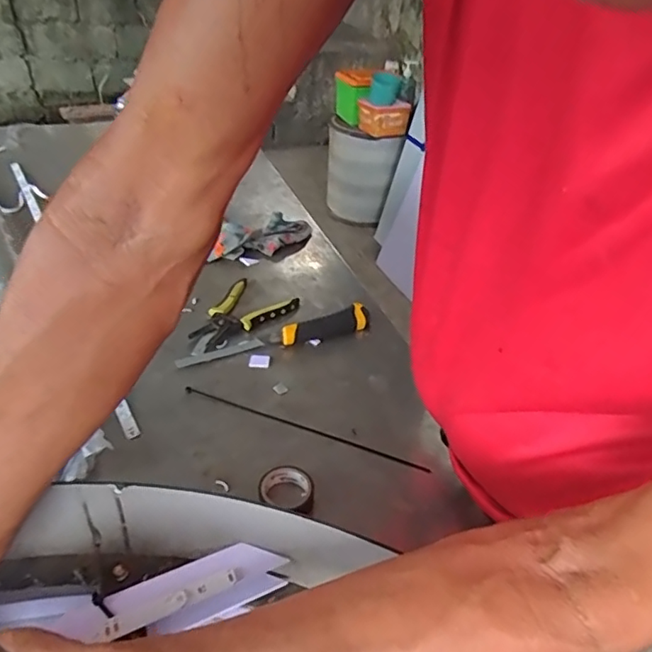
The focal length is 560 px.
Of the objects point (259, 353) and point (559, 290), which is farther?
point (259, 353)

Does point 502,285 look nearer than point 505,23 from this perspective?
No

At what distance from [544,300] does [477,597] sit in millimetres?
141

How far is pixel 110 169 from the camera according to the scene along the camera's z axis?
0.27 metres

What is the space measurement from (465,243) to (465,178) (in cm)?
3.9

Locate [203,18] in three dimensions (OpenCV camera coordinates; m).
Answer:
(-0.050, -0.126, 0.229)

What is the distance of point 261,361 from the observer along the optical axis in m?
0.72

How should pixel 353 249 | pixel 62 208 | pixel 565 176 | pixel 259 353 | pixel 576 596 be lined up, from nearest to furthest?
1. pixel 565 176
2. pixel 576 596
3. pixel 62 208
4. pixel 259 353
5. pixel 353 249

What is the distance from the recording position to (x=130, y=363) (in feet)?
1.01

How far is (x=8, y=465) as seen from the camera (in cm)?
29.9

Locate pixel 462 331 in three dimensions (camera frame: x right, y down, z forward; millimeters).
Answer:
(86, 3, 353)

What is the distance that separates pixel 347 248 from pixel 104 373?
2.30 metres

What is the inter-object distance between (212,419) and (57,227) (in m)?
0.40

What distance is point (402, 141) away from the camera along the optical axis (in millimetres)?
2630

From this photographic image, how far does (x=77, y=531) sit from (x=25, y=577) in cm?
5.0

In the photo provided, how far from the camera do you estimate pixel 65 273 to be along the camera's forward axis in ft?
0.92

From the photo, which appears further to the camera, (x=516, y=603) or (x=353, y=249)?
(x=353, y=249)

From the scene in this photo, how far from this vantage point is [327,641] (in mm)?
260

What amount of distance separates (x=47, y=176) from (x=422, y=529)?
4.329 feet

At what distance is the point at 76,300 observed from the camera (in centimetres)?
28.2

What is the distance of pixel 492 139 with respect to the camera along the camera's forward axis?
25.3cm

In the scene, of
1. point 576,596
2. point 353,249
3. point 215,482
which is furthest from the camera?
point 353,249

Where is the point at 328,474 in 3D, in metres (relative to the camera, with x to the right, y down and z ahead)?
(0.003, 0.152, 0.573)
